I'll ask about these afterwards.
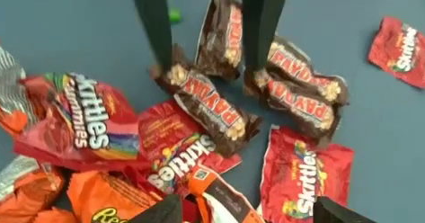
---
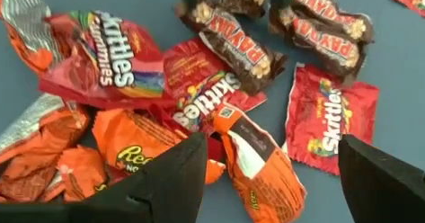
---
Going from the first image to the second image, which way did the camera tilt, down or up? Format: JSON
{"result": "down"}
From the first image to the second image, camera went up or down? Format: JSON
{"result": "down"}
